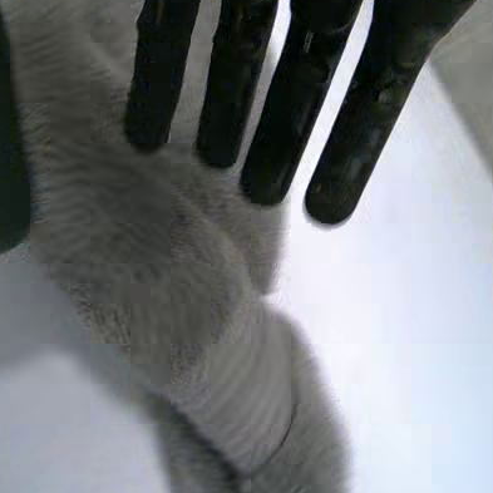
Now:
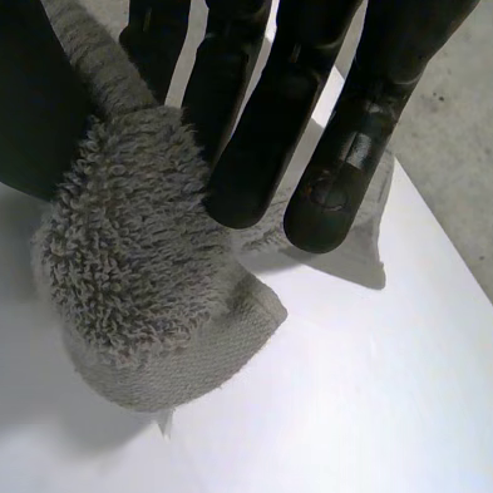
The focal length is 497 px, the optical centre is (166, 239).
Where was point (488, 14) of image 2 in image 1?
out of view
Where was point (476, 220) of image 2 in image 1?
out of view
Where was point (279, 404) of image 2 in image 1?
out of view
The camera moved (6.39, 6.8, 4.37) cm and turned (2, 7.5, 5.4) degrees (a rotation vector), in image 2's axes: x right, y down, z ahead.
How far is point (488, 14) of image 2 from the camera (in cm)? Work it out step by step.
In image 1: out of view, so can't triangulate
Depth ≈ 54.0 cm
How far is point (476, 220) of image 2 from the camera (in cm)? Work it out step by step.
In image 1: out of view, so can't triangulate
Depth ≈ 58.4 cm
